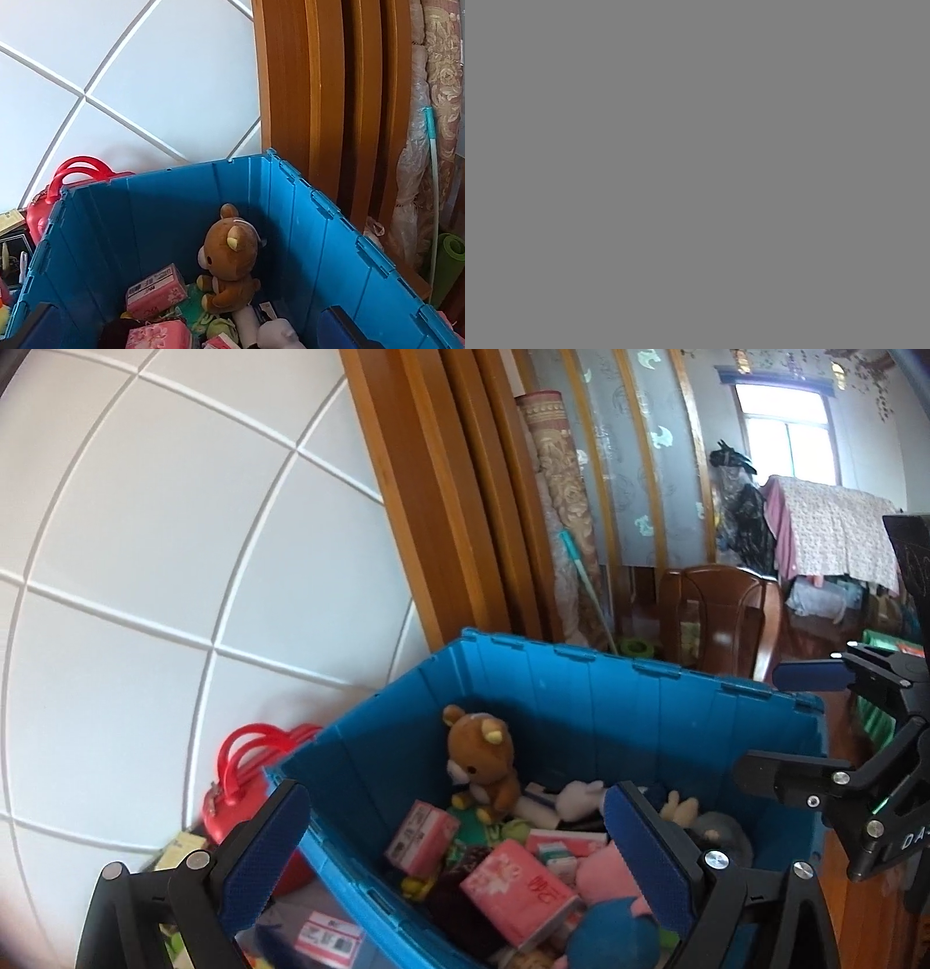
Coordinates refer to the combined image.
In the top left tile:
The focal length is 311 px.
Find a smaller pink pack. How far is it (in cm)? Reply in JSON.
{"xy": [155, 292], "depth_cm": 58.2}
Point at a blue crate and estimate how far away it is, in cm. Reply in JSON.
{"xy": [167, 199], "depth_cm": 59.2}
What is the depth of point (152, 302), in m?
0.581
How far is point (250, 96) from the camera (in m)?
0.792
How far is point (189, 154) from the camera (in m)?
0.838
